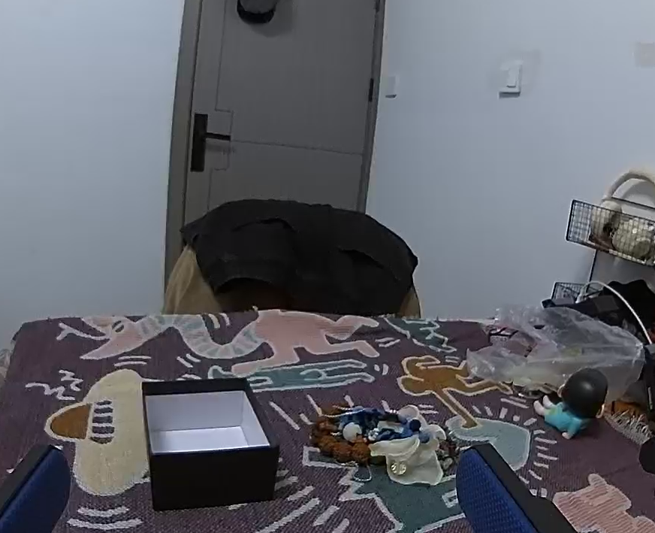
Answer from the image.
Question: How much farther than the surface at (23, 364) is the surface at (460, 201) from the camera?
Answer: Approximately 1.07m.

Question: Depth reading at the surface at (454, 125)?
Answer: Approximately 1.56m.

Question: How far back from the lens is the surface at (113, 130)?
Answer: Approximately 1.62m.

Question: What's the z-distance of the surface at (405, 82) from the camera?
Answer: Approximately 1.82m.

